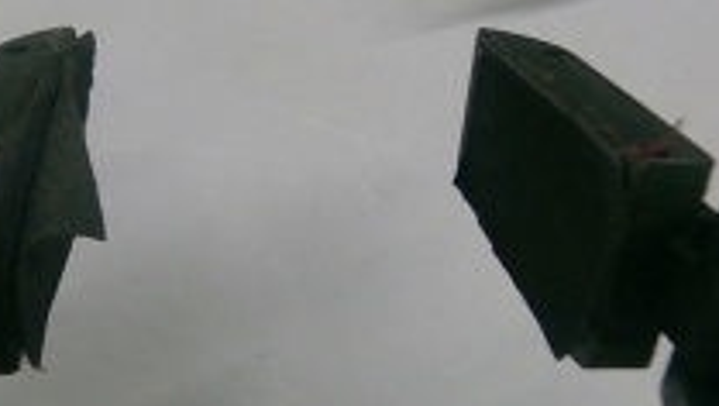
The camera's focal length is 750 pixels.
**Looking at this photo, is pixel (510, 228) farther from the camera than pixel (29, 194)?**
yep

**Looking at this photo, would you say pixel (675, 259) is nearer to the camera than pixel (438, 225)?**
yep

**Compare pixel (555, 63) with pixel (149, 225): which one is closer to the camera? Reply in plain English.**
The nearer to the camera, of pixel (555, 63) and pixel (149, 225), is pixel (555, 63).

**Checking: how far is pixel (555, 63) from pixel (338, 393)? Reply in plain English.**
Pixel (555, 63) and pixel (338, 393) sit about 75mm from each other.

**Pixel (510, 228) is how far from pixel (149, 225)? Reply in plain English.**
The direct distance between pixel (149, 225) and pixel (510, 228) works out to 78mm.

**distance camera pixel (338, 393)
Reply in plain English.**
The estimated depth of pixel (338, 393) from the camera is 144mm.

